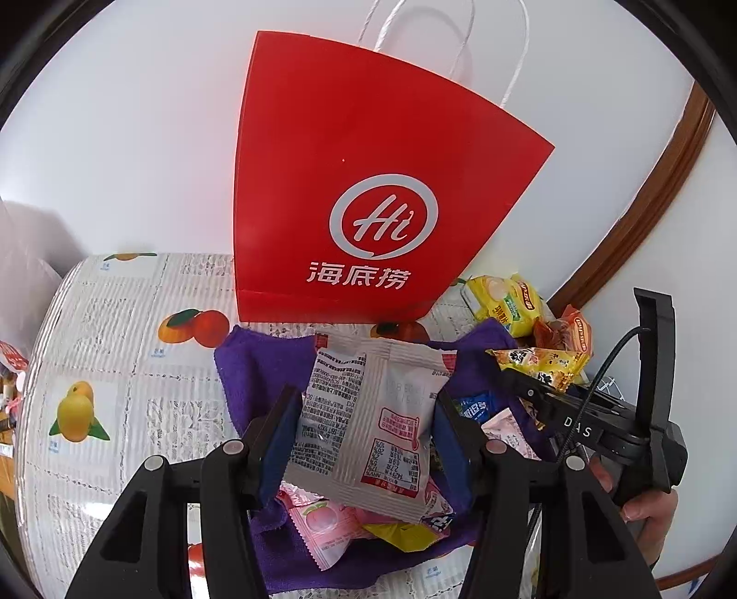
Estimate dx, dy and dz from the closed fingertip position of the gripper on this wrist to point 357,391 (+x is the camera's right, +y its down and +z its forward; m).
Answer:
(-0.003, -0.005, -0.015)

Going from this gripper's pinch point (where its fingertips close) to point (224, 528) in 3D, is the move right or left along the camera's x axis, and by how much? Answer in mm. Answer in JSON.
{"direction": "left", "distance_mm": 31}

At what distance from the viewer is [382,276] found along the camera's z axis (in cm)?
26.1

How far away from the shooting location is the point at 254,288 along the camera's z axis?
0.820 ft

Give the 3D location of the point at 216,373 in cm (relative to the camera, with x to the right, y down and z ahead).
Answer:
(-14.1, 5.1, 24.0)

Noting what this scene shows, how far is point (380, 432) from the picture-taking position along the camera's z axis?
0.107m

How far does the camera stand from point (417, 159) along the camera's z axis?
0.533 ft

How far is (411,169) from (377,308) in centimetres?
16.5

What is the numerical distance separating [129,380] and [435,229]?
12.37 inches

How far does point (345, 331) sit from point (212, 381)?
156 millimetres

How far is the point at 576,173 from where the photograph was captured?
0.310m

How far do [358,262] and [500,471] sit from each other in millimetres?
203

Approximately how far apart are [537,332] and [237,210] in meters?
0.434

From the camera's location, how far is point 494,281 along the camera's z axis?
396 millimetres

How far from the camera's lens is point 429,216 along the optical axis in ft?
0.677

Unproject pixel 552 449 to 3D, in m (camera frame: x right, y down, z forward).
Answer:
(0.226, 0.156, 0.260)

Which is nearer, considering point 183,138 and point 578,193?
point 183,138

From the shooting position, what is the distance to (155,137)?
18.5 cm

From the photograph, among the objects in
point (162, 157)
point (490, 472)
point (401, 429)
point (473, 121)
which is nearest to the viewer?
point (490, 472)

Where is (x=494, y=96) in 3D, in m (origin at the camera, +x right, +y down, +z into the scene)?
(0.145, -0.251, 0.217)

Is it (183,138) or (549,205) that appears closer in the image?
(183,138)

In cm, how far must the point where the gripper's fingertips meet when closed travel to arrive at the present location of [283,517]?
12.7

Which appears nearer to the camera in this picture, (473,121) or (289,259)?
(473,121)

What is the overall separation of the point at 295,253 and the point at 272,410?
0.153 m

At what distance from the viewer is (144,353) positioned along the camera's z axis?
0.220 metres

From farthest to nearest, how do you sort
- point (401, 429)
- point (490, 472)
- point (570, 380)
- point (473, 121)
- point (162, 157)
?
point (162, 157) → point (570, 380) → point (473, 121) → point (401, 429) → point (490, 472)

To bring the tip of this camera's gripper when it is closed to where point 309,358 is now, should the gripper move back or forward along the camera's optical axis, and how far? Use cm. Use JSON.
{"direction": "forward", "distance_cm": 12.4}
